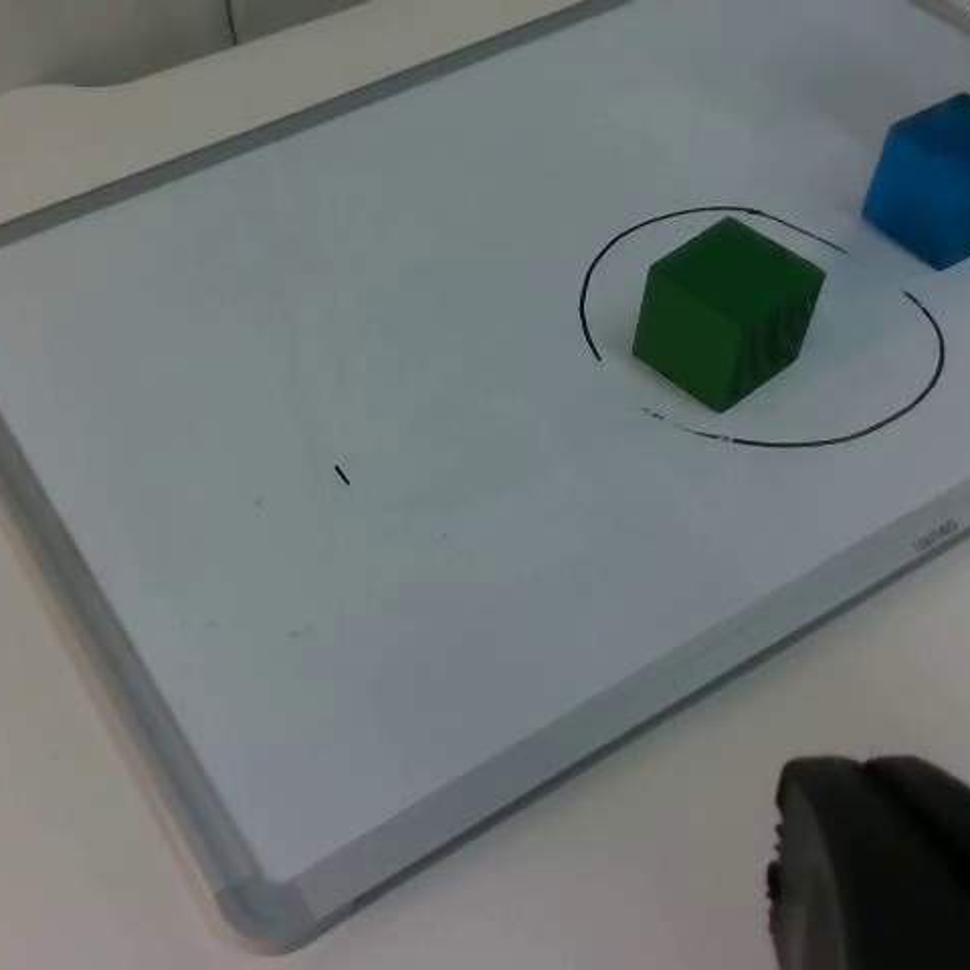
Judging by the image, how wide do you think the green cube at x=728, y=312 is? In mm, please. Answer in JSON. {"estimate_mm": 75}
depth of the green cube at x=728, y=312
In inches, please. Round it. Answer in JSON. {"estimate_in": 19}
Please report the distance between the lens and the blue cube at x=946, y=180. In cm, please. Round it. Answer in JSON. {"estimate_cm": 54}
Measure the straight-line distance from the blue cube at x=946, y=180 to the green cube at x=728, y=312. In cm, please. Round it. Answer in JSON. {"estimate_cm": 14}
